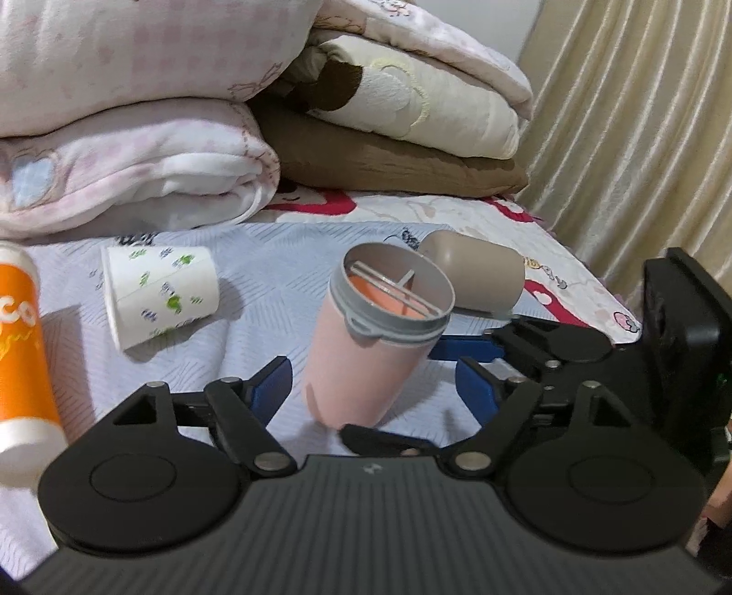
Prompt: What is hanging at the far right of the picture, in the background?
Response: It is a beige curtain with vertical folds.

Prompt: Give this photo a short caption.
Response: Robot gripper reaching for items on a bed

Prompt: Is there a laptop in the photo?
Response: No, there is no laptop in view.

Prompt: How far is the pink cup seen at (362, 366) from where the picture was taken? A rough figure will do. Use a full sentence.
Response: In camera coordinates, the pink cup seen at (362, 366) has a depth of 6 inches.

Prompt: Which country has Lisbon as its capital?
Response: Portugal

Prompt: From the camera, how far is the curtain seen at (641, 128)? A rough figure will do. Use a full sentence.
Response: Relative to the camera, the curtain seen at (641, 128) sits at a depth of 28 inches.

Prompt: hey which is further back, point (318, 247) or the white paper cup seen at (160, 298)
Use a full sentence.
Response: Checking point (318, 247) against the white paper cup seen at (160, 298), the farther from the camera turns out to be point (318, 247).

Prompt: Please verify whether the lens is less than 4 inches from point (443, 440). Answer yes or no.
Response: no

